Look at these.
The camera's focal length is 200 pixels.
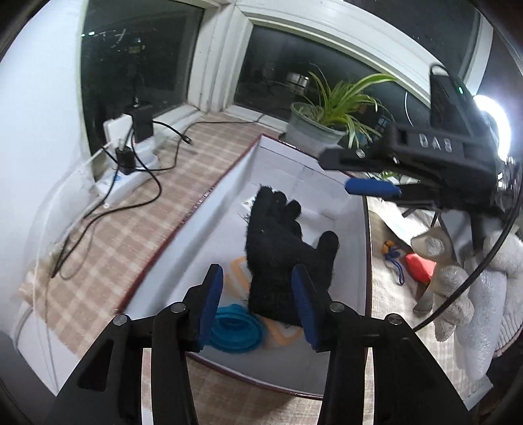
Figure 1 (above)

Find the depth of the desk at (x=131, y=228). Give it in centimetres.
The camera depth at the desk at (x=131, y=228) is 24.5 cm.
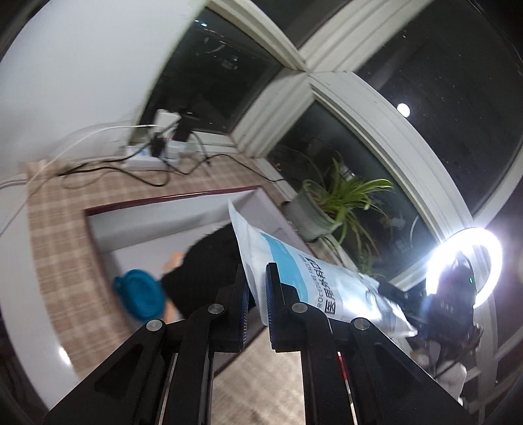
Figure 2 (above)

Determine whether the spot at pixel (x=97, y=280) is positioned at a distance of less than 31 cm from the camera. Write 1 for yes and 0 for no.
1
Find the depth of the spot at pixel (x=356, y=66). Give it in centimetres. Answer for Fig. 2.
Judging by eye, the spot at pixel (x=356, y=66) is 42.2 cm from the camera.
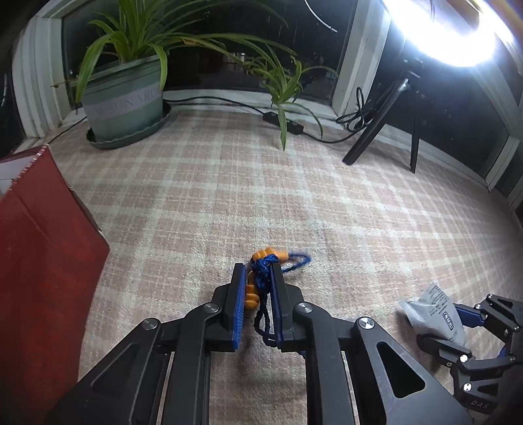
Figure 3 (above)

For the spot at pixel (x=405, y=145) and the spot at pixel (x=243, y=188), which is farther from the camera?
Of the spot at pixel (x=405, y=145) and the spot at pixel (x=243, y=188), the camera is farther from the spot at pixel (x=405, y=145).
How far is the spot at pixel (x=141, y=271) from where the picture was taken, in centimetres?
The picture puts the spot at pixel (x=141, y=271) at a depth of 12.3 cm.
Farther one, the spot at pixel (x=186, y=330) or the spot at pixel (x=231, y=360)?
Measured from the camera, the farther of the spot at pixel (x=186, y=330) and the spot at pixel (x=231, y=360) is the spot at pixel (x=231, y=360).
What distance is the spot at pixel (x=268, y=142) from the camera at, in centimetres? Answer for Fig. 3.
Looking through the camera, the spot at pixel (x=268, y=142) is about 25.8 cm away.
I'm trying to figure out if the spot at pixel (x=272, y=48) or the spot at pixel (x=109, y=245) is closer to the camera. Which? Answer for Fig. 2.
Between the spot at pixel (x=109, y=245) and the spot at pixel (x=272, y=48), the nearer to the camera turns out to be the spot at pixel (x=109, y=245).
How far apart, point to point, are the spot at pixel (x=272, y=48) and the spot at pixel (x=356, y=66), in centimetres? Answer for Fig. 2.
The actual distance between the spot at pixel (x=272, y=48) and the spot at pixel (x=356, y=66) is close to 27.0 cm.
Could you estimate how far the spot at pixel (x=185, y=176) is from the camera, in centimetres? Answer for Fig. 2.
From the lens, the spot at pixel (x=185, y=176) is about 41.8 cm away.
